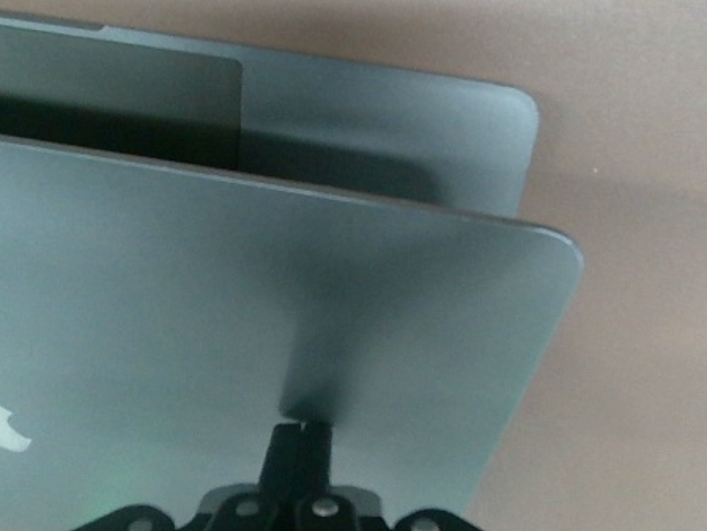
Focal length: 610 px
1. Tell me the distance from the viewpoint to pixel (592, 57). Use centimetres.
16.7 cm
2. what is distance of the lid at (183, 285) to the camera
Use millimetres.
140 mm
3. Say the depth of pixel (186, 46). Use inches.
6.5 in
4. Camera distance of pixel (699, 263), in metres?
0.190 m
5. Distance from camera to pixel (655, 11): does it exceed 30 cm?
no
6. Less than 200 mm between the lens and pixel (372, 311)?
yes
